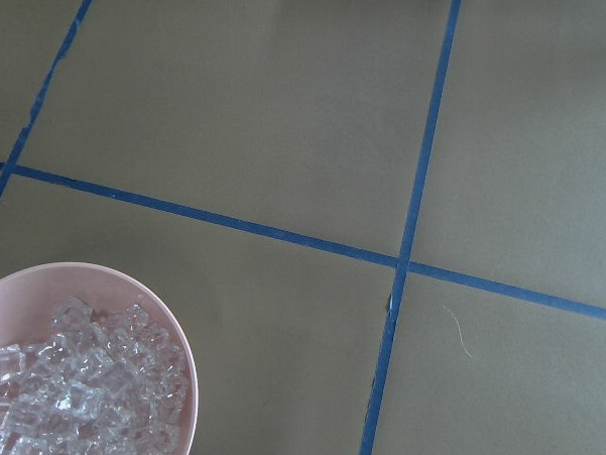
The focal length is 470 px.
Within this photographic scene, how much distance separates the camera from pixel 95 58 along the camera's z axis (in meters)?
0.499

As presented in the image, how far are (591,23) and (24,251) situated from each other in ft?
2.099

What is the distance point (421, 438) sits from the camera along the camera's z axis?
0.400m

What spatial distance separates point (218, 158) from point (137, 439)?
0.857 ft

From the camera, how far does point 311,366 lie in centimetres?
41.5

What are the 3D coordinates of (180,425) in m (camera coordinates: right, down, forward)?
(-0.095, 0.154, 0.362)

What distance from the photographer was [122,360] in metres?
0.376

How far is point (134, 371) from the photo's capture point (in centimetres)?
37.4

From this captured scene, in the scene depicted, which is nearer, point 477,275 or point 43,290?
point 43,290

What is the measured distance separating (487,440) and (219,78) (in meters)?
0.431

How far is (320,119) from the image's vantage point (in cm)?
48.2

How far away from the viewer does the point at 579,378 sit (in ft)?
1.361

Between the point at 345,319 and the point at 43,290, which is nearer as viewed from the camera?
the point at 43,290

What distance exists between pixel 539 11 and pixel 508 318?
34.5 centimetres

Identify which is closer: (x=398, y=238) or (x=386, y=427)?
(x=386, y=427)

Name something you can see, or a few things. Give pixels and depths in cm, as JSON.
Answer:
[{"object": "ice", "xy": [74, 399], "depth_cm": 36.3}]

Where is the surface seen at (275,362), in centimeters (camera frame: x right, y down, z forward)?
(-2.4, 12.0, 41.6)

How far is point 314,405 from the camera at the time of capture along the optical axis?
0.407m
